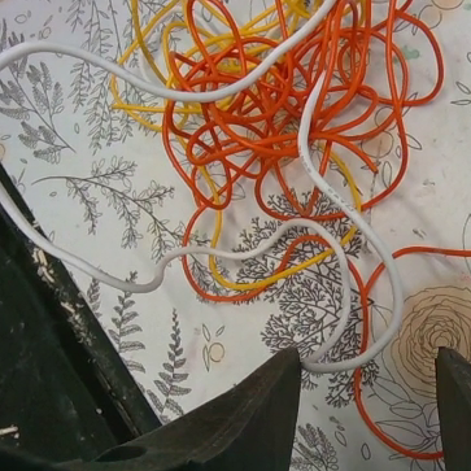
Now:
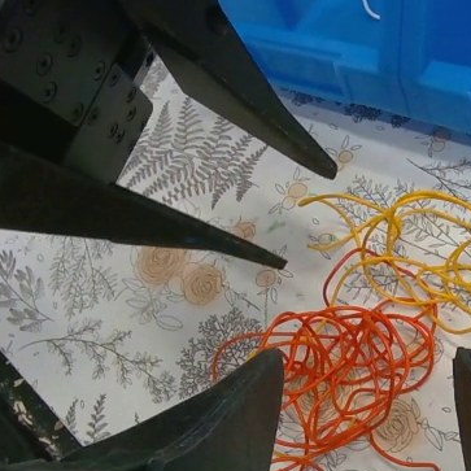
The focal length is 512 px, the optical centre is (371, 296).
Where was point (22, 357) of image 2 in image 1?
[36, 195]
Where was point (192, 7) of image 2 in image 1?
moved
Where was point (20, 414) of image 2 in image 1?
[39, 266]
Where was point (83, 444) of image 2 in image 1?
[107, 335]
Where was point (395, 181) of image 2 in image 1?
out of view
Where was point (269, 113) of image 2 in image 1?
moved
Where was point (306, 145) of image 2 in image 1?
moved
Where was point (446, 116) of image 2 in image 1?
out of view
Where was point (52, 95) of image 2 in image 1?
out of view
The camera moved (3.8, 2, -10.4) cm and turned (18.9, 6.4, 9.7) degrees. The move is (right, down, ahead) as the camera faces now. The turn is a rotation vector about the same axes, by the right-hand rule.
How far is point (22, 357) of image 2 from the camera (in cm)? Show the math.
Match in image 1: (36, 195)
Lens distortion: too large to triangulate
Depth by eye ≈ 33.0 cm
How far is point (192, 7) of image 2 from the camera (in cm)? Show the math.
Match in image 1: it moved, so can't triangulate
Depth by eye ≈ 15.0 cm
